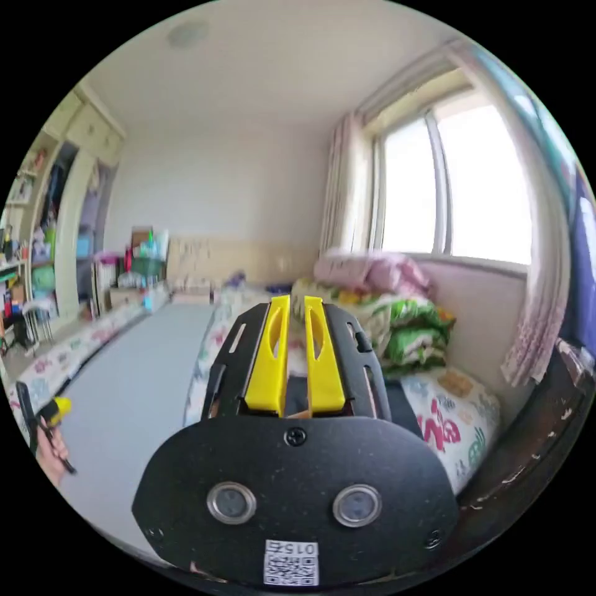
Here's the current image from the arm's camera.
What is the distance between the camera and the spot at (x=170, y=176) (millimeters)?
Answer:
Approximately 1519 mm
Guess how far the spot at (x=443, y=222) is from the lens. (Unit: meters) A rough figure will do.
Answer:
Approximately 0.89 m
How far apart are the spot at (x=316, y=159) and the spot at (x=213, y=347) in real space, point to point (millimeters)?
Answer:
Approximately 2522 mm
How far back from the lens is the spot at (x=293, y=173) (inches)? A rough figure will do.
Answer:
Approximately 74 in
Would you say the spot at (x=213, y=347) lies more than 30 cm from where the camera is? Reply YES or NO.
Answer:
YES
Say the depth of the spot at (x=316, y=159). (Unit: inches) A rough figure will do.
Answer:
Approximately 75 in
